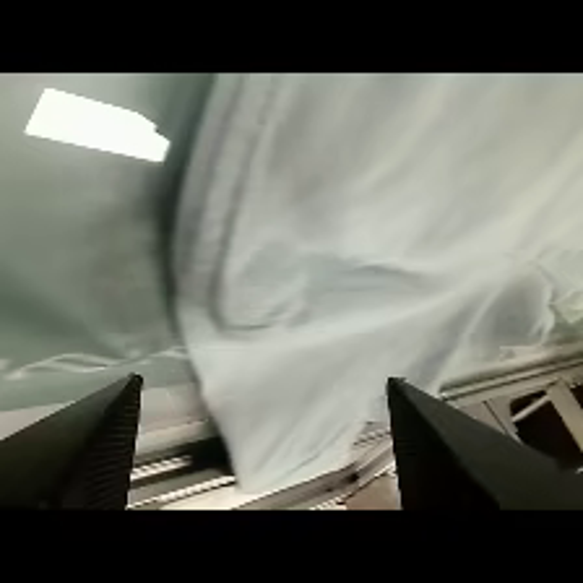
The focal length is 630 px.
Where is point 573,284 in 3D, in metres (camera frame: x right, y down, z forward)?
(0.182, -0.010, 0.376)

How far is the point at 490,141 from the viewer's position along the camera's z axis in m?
0.195

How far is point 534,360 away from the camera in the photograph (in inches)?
19.99

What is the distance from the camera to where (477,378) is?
45.9cm

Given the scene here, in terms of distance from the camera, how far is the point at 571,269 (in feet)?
1.144

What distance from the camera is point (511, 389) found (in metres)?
0.532

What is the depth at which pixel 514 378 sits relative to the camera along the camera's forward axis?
1.695 feet

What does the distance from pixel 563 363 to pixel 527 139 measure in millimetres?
423

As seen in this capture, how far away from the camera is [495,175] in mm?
216

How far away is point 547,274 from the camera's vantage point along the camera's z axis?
0.336 m

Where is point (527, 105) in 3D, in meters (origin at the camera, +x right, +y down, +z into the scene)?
(0.077, -0.059, 0.189)

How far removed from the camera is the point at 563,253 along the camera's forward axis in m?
0.320

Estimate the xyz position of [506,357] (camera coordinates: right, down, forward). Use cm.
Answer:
(16.8, 4.0, 44.7)

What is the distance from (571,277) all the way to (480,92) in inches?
8.89
